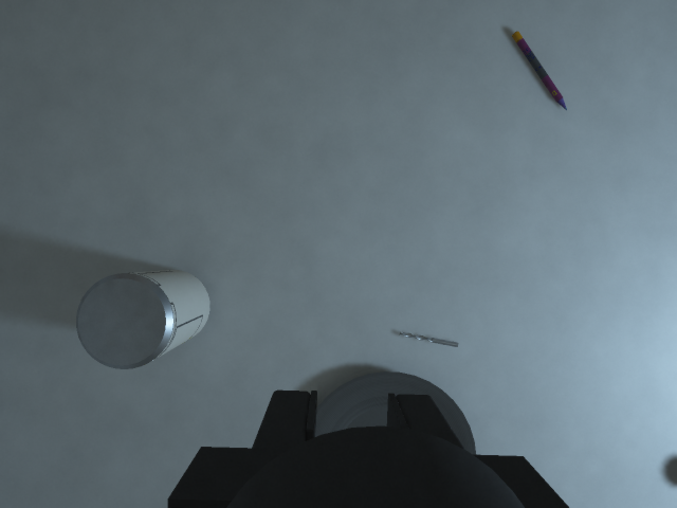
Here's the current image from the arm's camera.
Prompt: depth check: the can @ (141, 315) beyond point (511, 449)?
Response: no

Prompt: Could you work out the distance between the can @ (141, 315) and the pen @ (538, 69)? [centimetres] Reply in plain English.
Response: 44.7 centimetres or so.

Prompt: Can you tell how far the pen @ (538, 69) is from the camera? [centimetres] Reply in plain English.
Response: Around 43.2 centimetres.

Prompt: What distance separates point (382, 103) from the camera? [centimetres] Reply in plain English.
Response: Depth: 43.4 centimetres.

Prompt: Camera-to-point (506, 158) range? [centimetres] Reply in plain English.
Response: Roughly 43.7 centimetres.

Prompt: Please estimate how far point (362, 108) lies from point (382, 103). [centimetres] Reply in plain English.
Response: Somewhere around 2.2 centimetres.

Prompt: Which is the more faraway one, point (258, 356) or point (315, 450)? Reply in plain English.
Response: Point (258, 356).

Prompt: Give me the depth of point (233, 108). [centimetres] Reply in plain English.
Response: It's roughly 42.9 centimetres from the lens.

